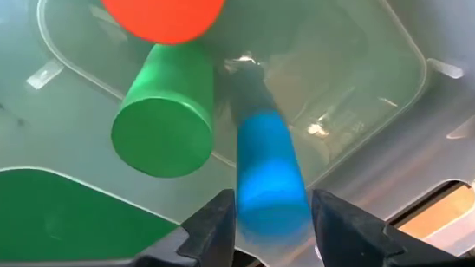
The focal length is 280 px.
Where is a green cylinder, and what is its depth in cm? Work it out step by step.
Position in the image: (166, 113)
Edges: (120, 109), (213, 109)
Span in pixels = 213 - 120 = 93 px
True span ≈ 2.9 cm
Depth = focal length * true span / span in pixels = 280 * 2.9 / 93 = 8.7 cm
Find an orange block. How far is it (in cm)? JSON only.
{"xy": [166, 16], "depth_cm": 6.9}
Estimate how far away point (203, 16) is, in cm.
7.0
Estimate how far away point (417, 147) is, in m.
0.154
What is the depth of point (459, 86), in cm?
15.4
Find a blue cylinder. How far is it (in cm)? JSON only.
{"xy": [266, 183], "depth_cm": 10.5}
